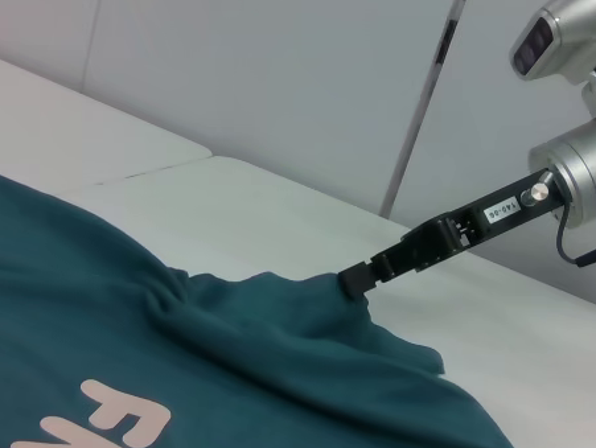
How far does the camera sit from pixel x=594, y=315? Answer in inches. Tell me briefly.
Around 28.4 in.
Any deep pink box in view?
no
Where along the depth axis is pixel x=226, y=168, counting from the camera? Answer in inches. Answer in a sentence.
Pixel x=226, y=168 sits about 32.0 in away.
At what distance from the camera does the shirt at pixel x=69, y=325 appear? Answer in inches. Answer in a sentence.
It's about 17.2 in away.
